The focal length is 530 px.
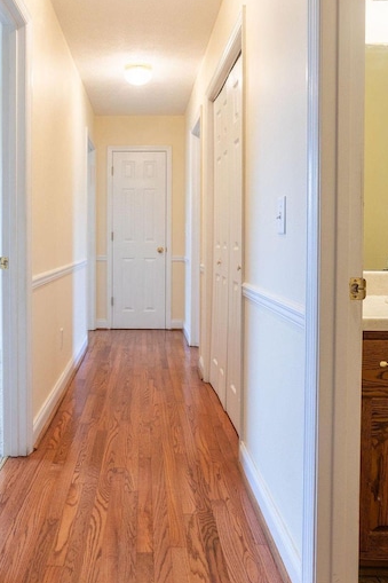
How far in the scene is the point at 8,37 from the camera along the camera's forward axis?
7.52ft

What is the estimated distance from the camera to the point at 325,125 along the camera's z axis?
4.49ft

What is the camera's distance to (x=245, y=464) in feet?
7.90

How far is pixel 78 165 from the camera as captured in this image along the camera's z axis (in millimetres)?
4223

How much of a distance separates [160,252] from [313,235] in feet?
15.0

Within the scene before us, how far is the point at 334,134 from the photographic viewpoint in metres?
1.37

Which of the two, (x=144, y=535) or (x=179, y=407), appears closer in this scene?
(x=144, y=535)

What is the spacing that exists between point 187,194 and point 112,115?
133 centimetres

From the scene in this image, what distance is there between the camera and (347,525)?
1484 mm

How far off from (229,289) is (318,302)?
5.32ft

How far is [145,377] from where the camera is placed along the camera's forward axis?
3.97 metres

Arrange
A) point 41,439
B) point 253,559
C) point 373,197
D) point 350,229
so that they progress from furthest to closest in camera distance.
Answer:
point 41,439
point 373,197
point 253,559
point 350,229

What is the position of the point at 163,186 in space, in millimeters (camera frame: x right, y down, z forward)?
(-361, -1204, 5869)

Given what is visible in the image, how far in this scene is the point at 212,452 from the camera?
104 inches

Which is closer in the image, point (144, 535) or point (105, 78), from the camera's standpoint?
point (144, 535)

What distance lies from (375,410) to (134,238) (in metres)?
4.53

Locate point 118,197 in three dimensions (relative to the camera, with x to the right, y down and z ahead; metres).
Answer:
(-0.86, -1.07, 5.82)

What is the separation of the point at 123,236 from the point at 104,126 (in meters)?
1.27

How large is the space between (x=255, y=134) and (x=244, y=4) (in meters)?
0.67

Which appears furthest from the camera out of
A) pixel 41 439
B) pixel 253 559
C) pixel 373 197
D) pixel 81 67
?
pixel 81 67

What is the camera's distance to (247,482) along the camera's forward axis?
2324 mm

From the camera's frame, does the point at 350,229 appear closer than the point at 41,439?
Yes

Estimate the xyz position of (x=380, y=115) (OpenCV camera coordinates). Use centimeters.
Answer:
(73, -71, 212)
